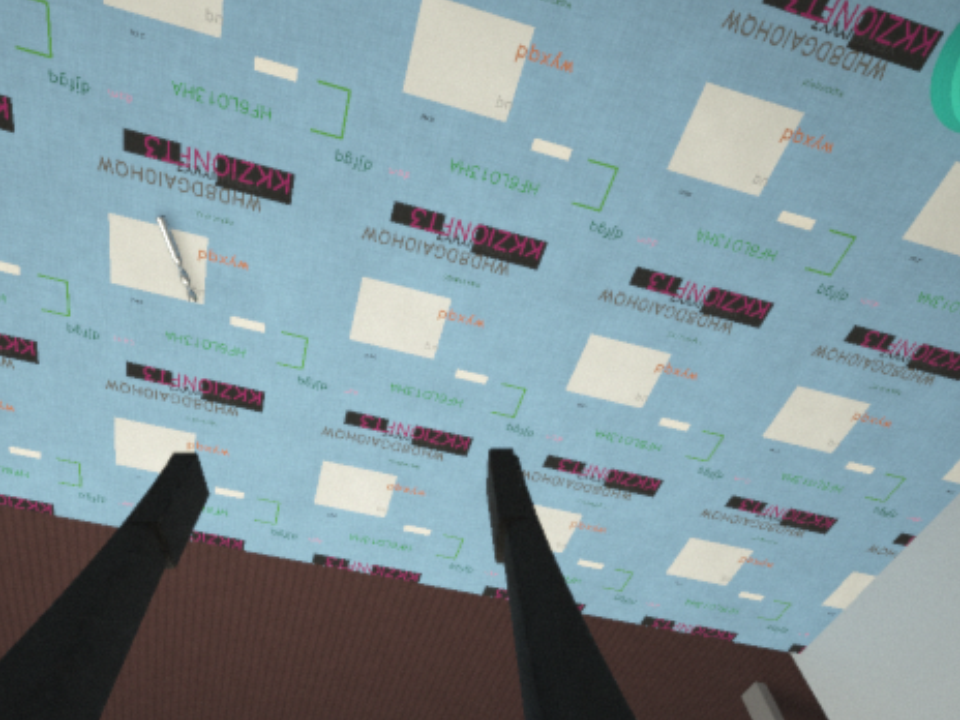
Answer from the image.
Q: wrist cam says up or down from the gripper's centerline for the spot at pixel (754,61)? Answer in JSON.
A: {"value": "up"}
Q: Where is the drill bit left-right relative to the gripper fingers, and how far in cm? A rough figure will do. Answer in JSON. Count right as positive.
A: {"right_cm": -17}
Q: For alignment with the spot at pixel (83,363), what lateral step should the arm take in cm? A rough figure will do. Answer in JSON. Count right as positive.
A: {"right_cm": -28}
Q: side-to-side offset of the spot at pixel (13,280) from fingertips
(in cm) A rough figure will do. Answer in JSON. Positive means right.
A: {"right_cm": -31}
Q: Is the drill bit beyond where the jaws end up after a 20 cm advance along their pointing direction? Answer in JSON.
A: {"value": true}
